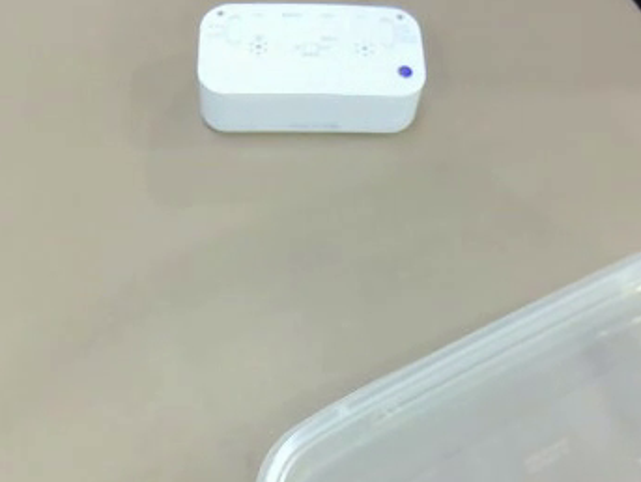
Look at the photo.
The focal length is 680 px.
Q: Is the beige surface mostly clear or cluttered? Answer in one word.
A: Clear
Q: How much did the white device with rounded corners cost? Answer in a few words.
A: Can't tell from the photo.
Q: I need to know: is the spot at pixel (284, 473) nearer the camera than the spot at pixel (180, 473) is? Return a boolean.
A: True
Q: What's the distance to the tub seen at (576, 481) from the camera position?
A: Approx. 36.2 cm
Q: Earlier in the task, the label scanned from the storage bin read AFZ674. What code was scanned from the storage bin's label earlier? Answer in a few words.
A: AFZ674
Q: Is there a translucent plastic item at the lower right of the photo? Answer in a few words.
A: Yes, there is.
